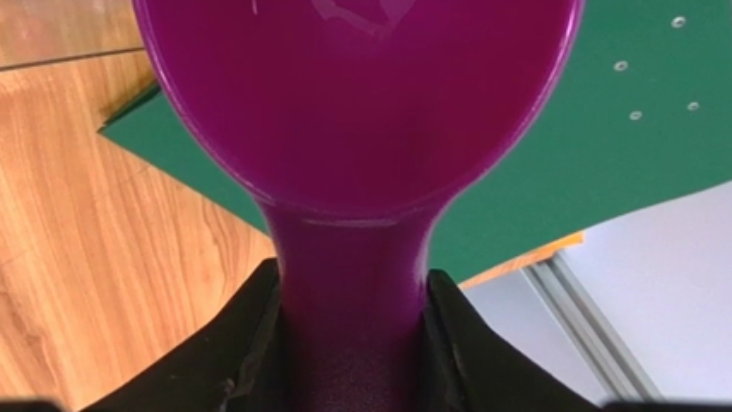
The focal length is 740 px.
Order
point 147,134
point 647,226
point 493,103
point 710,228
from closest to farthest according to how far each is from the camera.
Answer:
point 493,103 → point 147,134 → point 710,228 → point 647,226

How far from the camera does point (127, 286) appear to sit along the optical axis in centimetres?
45.3

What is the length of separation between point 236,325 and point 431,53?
4.6 cm

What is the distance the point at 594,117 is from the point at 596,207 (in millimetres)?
106

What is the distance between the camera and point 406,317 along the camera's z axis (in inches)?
4.29

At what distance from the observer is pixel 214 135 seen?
0.099 meters

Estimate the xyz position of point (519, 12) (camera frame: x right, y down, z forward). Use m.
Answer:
(0.019, -0.024, 0.091)

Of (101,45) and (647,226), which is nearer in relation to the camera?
(101,45)

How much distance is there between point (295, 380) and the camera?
0.372 feet

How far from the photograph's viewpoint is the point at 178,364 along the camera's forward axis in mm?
90

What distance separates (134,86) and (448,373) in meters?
0.286

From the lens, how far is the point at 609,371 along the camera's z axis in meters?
0.697

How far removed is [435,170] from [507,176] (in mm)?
357

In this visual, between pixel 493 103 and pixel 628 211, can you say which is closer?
pixel 493 103

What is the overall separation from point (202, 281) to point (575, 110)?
0.843ft

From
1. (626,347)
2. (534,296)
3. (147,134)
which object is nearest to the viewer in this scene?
(147,134)

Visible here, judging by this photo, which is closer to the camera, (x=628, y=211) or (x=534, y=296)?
(x=628, y=211)

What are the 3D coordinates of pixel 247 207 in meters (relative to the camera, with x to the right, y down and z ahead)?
(-0.068, 0.001, 0.422)

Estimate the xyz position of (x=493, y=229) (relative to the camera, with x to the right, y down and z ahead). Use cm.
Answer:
(8.6, 1.6, 49.9)

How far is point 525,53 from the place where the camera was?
0.093m

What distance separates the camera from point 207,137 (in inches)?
3.90

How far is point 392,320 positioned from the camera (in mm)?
108
